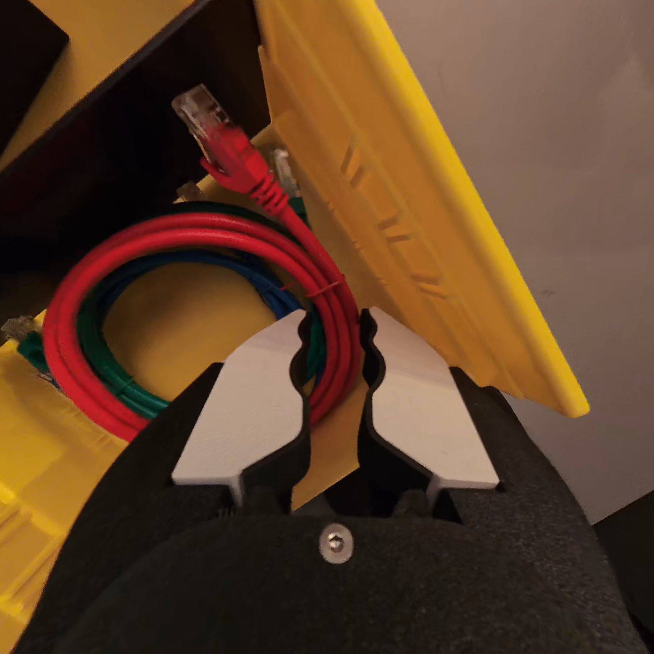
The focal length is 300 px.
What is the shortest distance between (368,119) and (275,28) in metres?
0.04

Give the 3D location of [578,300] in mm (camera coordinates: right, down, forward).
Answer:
(150, -16, 172)

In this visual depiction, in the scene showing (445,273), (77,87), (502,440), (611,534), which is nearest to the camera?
(502,440)

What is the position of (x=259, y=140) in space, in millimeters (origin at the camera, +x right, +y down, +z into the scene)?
(-31, -89, 147)

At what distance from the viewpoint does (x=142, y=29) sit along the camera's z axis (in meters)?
0.14

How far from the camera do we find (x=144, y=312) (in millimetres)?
167

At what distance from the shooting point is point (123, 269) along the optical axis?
14.3 centimetres

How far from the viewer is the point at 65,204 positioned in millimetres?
102

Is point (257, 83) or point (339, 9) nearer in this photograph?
point (339, 9)

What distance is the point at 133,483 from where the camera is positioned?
0.06 m

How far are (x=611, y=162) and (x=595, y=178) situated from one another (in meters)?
0.01

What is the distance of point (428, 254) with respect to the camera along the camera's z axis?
91 mm

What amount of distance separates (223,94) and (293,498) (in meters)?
0.16

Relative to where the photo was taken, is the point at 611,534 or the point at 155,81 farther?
the point at 611,534

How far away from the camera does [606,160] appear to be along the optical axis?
15.4cm

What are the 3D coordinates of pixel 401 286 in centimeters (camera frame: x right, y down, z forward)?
(3.5, -1.8, 13.5)

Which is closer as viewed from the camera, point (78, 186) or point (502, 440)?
point (502, 440)

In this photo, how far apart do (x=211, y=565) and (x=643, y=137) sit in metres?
0.25

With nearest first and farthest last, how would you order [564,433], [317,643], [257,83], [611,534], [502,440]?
[317,643], [502,440], [257,83], [564,433], [611,534]

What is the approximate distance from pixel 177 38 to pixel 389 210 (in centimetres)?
6.7

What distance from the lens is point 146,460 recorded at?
67mm

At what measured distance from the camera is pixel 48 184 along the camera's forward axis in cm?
9.1
